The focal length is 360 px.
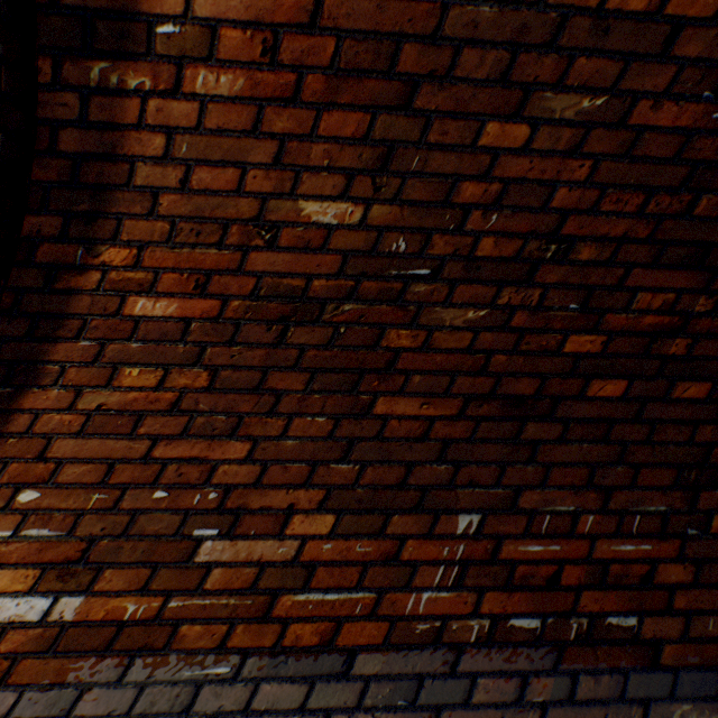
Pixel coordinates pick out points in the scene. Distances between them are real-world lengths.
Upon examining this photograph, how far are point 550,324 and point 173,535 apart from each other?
1548 millimetres

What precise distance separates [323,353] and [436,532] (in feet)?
2.49

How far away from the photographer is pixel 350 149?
3.83 feet

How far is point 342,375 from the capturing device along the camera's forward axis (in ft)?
4.36

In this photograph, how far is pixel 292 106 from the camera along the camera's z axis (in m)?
1.11

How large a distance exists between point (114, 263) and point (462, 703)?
1.86 meters

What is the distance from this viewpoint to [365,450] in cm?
132

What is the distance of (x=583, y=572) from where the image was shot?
4.20 feet

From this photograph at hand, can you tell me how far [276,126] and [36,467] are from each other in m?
1.40

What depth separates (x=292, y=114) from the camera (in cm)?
112

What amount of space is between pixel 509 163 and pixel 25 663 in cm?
222

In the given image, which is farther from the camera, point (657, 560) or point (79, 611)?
point (657, 560)

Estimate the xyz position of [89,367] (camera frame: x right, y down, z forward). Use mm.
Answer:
(-958, 30, 1274)

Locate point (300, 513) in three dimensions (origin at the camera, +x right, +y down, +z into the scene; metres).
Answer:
(-0.21, 0.54, 1.26)

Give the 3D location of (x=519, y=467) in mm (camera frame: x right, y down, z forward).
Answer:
(603, 406, 1345)

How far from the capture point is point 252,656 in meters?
1.15

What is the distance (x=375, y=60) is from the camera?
1.06 m

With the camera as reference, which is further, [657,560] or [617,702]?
[657,560]

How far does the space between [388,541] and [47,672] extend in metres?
1.12

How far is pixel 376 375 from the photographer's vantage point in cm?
134

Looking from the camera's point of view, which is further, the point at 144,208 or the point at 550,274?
the point at 550,274
